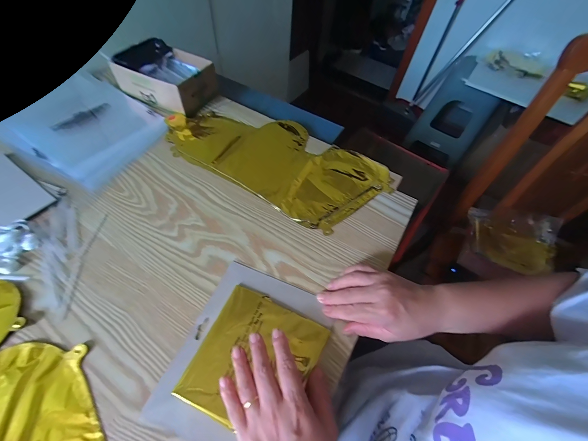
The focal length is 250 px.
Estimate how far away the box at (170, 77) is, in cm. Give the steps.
Edges: (113, 55), (212, 98)
True size ~ 24.1 cm
Size in pixels = sqrt((212 - 113)**2 + (98 - 55)**2) = 108 px
Distance from the camera = focal length * true size / size in pixels = 250 * 24.1 / 108 = 55.8 cm
